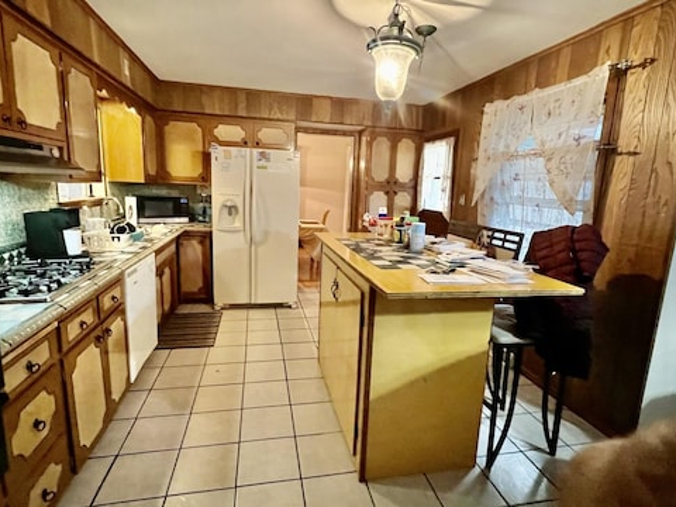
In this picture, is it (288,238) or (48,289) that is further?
(288,238)

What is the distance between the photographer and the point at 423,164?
4629 mm

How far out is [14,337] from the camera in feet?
3.75

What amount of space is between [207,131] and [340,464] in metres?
3.60

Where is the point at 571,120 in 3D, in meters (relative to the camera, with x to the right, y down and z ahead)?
(1.50, -0.86, 2.42)

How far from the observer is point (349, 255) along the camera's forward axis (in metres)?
2.01

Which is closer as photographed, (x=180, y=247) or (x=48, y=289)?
(x=48, y=289)

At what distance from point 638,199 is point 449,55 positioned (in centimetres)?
167

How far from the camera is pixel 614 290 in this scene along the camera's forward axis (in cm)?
213

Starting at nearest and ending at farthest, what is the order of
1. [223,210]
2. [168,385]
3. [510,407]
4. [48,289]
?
[48,289], [510,407], [168,385], [223,210]

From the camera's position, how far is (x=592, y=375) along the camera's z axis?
7.31ft

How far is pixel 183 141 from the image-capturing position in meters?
4.07

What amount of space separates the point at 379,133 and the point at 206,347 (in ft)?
10.3

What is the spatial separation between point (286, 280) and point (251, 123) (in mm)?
1807

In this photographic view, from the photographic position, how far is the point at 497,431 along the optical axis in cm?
211

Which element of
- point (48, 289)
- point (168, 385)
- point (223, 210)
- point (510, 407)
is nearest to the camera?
point (48, 289)

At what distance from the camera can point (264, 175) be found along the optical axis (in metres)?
3.77

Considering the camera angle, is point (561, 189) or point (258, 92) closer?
point (561, 189)

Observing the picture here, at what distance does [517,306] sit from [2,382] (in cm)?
197

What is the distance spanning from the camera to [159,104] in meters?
3.92

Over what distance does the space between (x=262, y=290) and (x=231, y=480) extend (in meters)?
2.42

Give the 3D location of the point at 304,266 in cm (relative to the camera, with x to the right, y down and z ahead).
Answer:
(-51, 20, 573)

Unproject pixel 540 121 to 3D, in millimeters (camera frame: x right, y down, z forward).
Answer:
(1440, -940, 2669)
